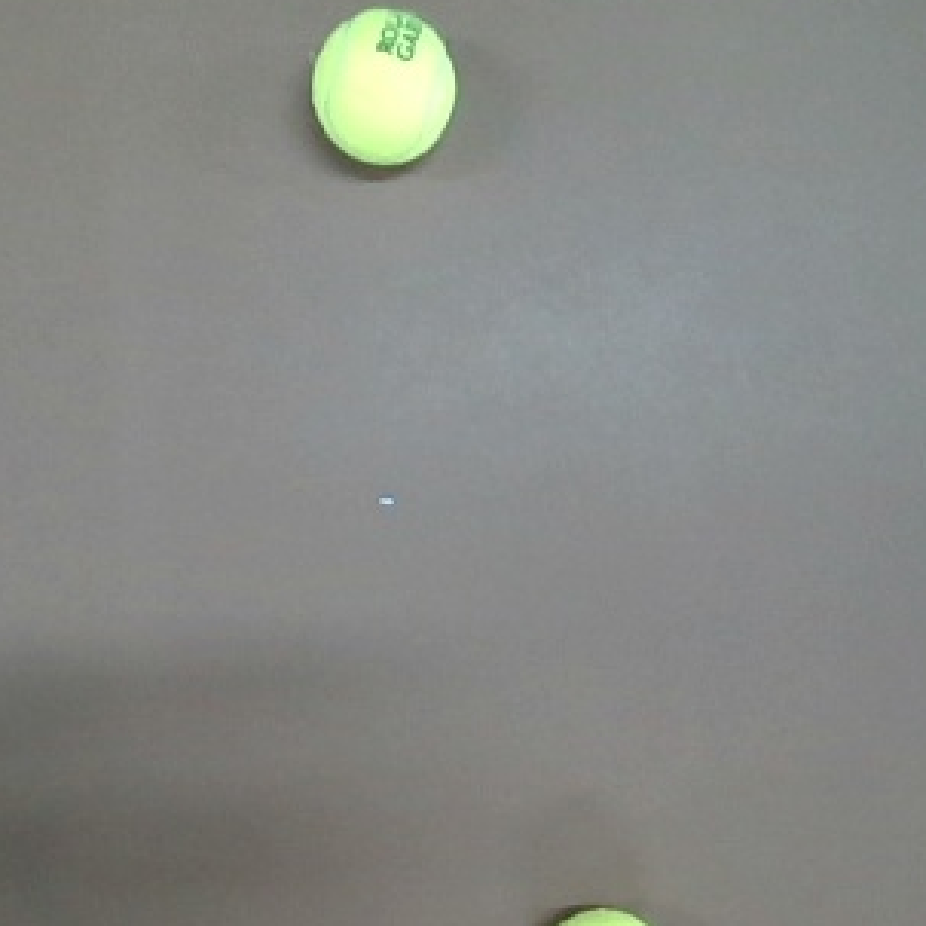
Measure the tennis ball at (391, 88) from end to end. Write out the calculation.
True size ≈ 6.7 cm
Endpoints: (313, 88), (456, 88)
Apparent size = 456 − 313 = 143 px
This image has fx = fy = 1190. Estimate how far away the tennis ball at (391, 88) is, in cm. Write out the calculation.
Depth = focal length × true size / apparent size = 1190 × 6.7 / 143 = 55.8 cm
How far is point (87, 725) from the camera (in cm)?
64.3
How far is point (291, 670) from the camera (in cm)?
63.8
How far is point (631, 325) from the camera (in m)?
0.610
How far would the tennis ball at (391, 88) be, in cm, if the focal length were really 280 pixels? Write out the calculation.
Depth = focal length × true size / apparent size = 280 × 6.7 / 143 = 13.1 cm
